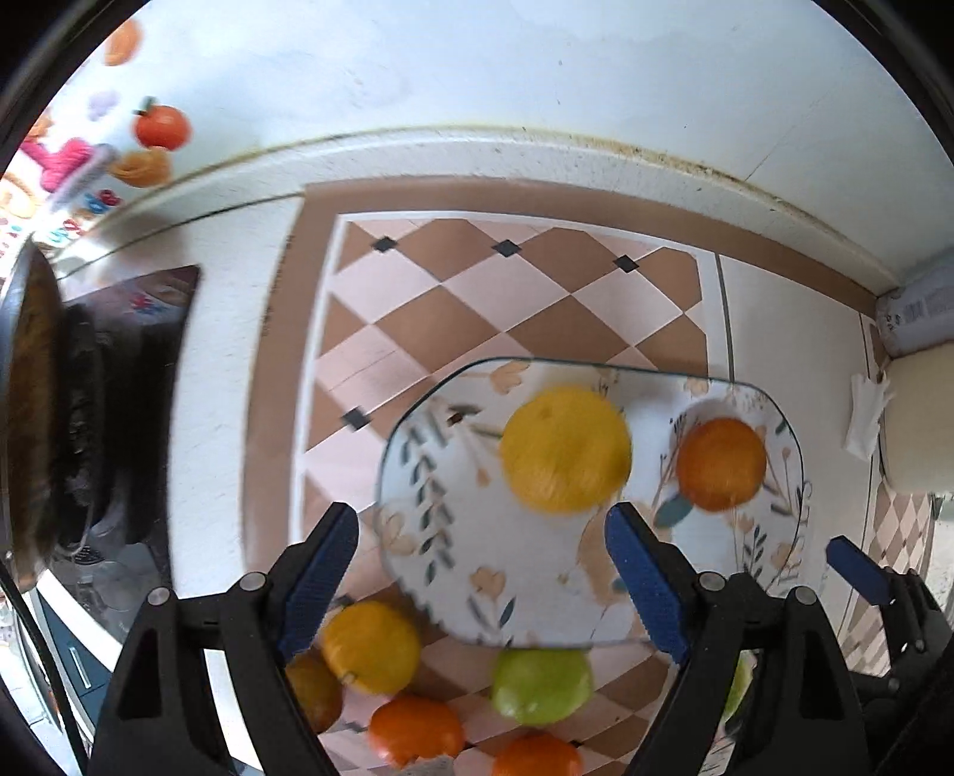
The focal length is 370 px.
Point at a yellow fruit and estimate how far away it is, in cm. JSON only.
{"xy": [563, 447], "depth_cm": 14.5}
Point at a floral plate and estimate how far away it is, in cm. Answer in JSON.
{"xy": [452, 573], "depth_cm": 19.1}
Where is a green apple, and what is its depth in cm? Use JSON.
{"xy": [539, 684], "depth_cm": 14.8}
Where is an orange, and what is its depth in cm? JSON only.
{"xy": [721, 463], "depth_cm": 15.5}
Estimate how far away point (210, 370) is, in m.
0.22
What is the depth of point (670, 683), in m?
0.19
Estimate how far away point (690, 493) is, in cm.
17.2
